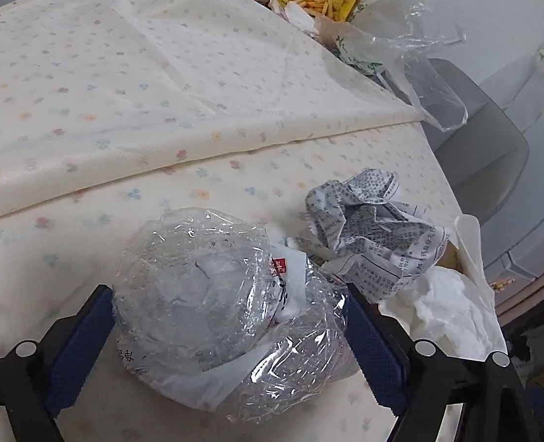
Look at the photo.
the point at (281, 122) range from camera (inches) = 9
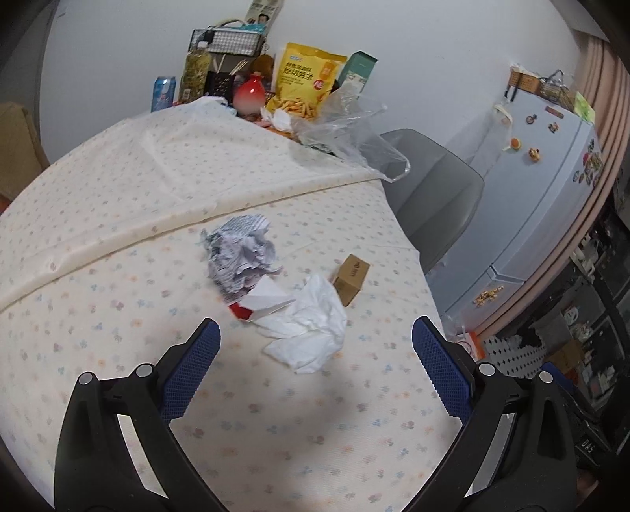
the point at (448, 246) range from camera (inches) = 24
